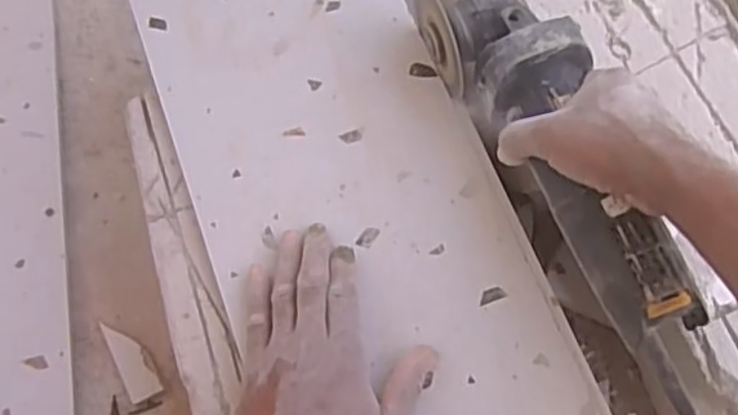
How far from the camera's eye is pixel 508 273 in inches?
19.53

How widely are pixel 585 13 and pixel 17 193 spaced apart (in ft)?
1.56

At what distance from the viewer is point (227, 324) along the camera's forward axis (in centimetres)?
49.5

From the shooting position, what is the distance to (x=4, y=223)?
603mm

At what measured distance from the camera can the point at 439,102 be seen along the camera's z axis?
1.779ft

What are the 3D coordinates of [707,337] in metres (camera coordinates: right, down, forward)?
(0.223, 0.085, 0.494)

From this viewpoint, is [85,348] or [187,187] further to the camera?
[85,348]

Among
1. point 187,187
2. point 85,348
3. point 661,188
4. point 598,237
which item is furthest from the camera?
point 85,348

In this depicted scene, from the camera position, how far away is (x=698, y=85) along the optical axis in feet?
1.84

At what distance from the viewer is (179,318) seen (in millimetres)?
500

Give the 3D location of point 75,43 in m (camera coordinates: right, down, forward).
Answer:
(-0.261, -0.146, 0.669)

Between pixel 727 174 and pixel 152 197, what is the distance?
1.198ft

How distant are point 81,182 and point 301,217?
22.9 cm

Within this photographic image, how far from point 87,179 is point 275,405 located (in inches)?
11.92

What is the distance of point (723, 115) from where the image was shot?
552 mm

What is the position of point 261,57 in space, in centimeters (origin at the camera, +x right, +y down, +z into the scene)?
(-8.0, -11.1, 55.6)

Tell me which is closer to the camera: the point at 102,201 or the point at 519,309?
the point at 519,309

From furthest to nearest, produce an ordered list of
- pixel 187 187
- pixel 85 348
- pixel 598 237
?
pixel 85 348, pixel 187 187, pixel 598 237

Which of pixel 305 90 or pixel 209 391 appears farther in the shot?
pixel 305 90

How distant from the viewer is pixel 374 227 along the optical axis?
51.0 cm

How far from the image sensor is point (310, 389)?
43.4 centimetres

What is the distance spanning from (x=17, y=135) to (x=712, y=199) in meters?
0.53

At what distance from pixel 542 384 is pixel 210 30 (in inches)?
13.62
